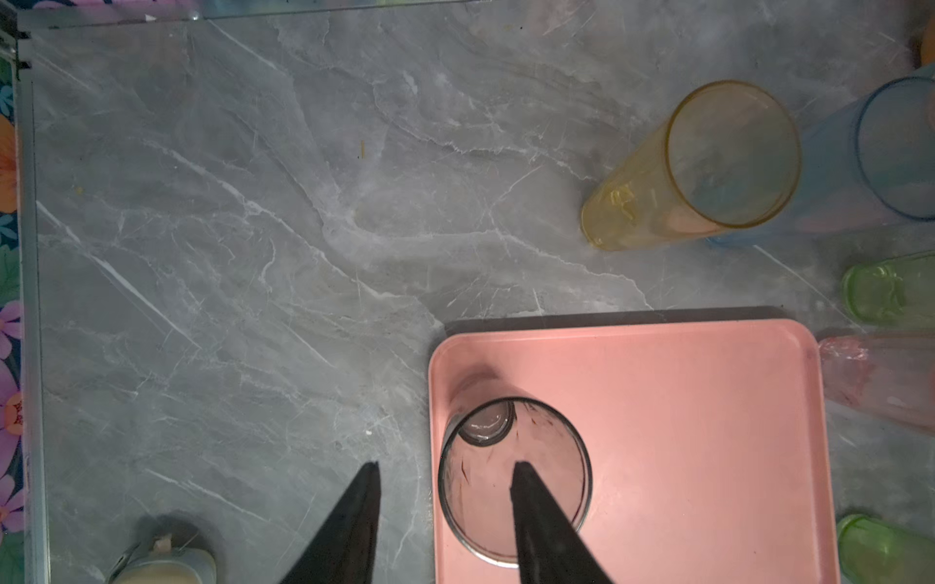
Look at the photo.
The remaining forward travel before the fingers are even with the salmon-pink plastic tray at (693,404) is 17.7 cm.
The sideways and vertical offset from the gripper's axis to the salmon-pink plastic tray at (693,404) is 23.5 cm to the right and 14.7 cm down.
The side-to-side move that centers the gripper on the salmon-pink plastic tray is 23.5 cm to the right.
